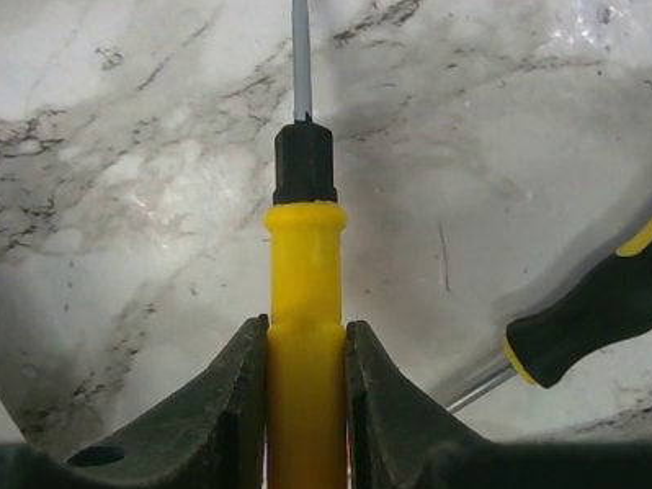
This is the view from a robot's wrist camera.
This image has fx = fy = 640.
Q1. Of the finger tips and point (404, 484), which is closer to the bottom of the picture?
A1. point (404, 484)

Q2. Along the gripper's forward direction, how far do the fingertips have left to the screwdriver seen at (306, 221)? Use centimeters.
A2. 1.0 cm

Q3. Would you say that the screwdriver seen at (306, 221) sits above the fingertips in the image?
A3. yes

